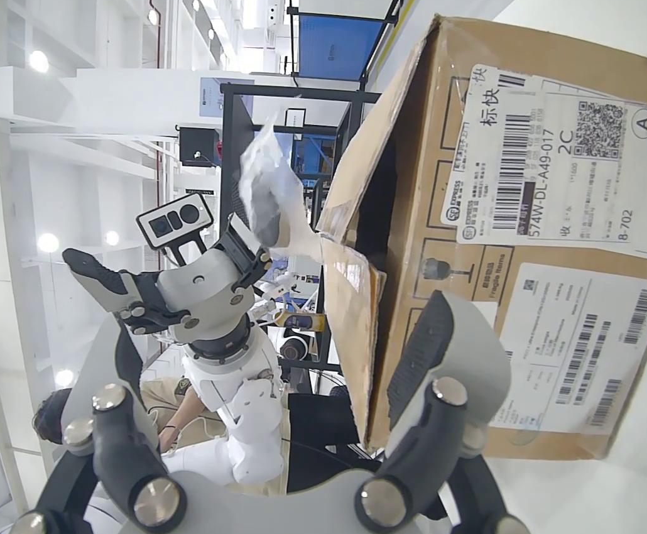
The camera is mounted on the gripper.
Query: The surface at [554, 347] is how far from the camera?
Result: 181 mm.
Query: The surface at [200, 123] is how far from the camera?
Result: 3115 mm.
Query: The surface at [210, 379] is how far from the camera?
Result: 285 mm.
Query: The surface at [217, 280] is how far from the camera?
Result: 209 mm.
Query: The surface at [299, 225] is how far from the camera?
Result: 188 mm.
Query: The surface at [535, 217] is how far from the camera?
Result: 166 mm.
